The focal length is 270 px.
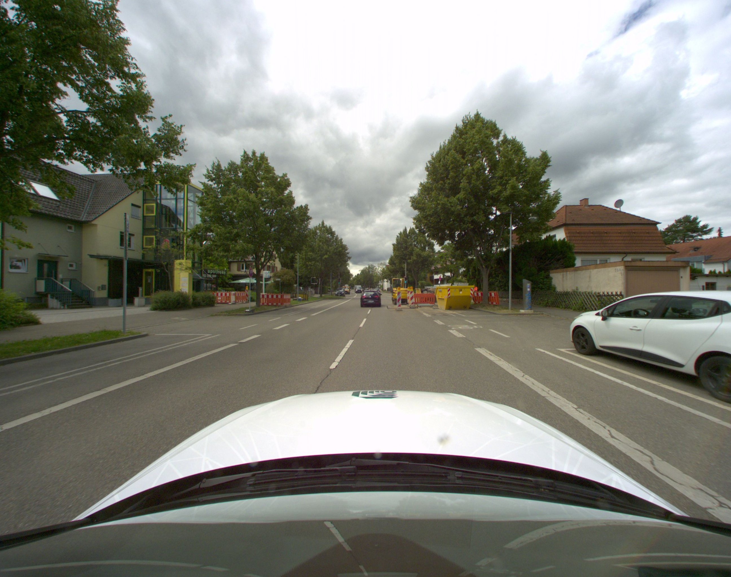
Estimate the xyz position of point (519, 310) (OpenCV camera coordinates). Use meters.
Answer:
(8.67, 1.35, 15.95)

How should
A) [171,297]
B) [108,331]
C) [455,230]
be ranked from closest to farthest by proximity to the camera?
1. [108,331]
2. [171,297]
3. [455,230]

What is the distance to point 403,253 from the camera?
49441 millimetres

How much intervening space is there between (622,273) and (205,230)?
23520mm

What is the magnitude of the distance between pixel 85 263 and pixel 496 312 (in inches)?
1139

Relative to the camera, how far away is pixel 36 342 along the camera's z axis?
788 cm

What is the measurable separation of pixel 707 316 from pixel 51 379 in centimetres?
1062

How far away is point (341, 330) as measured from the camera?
10202mm

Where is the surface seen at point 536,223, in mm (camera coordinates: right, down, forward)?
(11786, -4461, 19423)

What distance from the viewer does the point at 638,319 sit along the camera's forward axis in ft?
16.1

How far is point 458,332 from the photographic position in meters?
9.34

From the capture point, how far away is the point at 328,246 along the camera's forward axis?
137 feet

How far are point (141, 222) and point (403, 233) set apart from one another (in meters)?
36.8

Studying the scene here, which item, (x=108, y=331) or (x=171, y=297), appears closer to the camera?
(x=108, y=331)

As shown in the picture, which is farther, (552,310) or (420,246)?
(420,246)

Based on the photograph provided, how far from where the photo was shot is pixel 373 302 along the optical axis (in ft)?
72.5

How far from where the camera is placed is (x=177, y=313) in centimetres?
1659

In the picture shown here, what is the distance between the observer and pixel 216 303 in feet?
72.1

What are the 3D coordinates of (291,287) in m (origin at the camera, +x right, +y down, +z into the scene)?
(-12.02, 0.04, 41.52)

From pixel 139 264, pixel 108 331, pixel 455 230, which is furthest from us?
pixel 139 264

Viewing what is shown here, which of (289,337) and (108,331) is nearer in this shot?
(289,337)

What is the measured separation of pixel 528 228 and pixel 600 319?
15111 millimetres

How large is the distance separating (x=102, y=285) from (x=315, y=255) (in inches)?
952
